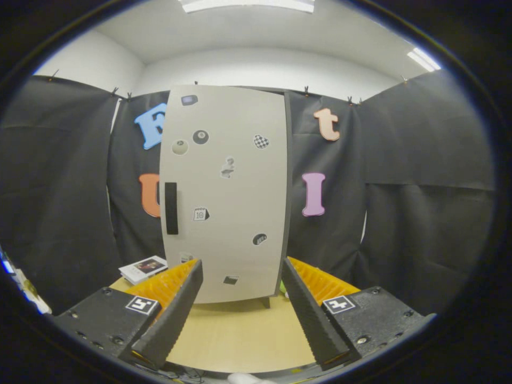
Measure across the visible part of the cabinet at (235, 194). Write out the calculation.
Actual size: about 33.3 cm
Opposite edges: (158, 193), (291, 196)
Apparent size = sqrt((291 - 158)^2 + (196 - 193)^2) = 133 px
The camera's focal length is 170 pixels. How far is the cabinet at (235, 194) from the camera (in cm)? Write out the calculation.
Depth = focal length * actual size / apparent size = 170 * 33.3 / 133 = 42.6 cm
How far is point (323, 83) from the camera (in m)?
0.943
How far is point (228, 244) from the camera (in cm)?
43.3
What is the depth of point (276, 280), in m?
0.479
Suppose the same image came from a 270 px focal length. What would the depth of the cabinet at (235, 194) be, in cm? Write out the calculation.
Depth = focal length * actual size / apparent size = 270 * 33.3 / 133 = 67.6 cm
